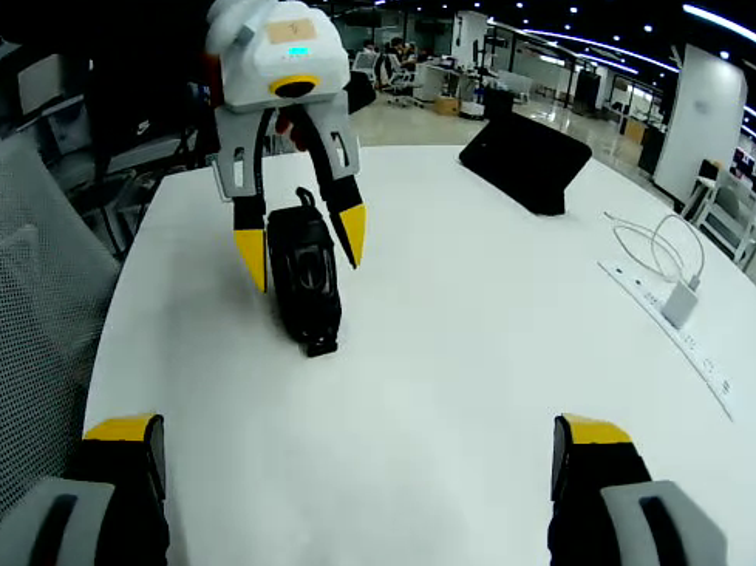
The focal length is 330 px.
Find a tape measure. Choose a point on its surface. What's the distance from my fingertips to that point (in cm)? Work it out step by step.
Where the fingertips would meet: at (358, 417), depth ≈ 12.5 cm
Tape measure: at (306, 276), depth ≈ 22.3 cm
Ahead = object depth − fingertip depth = 22.3 − 12.5 = 9.8 cm
Right of the fingertips ≈ -3.3 cm
Down from the fingertips ≈ -5.6 cm
Distance = √(ahead² + right² + down²) = √(9.8² + (-3.3)² + (-5.6)²) = 11.8 cm
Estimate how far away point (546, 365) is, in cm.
23.2
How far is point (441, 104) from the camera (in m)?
4.157
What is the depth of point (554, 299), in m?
0.296
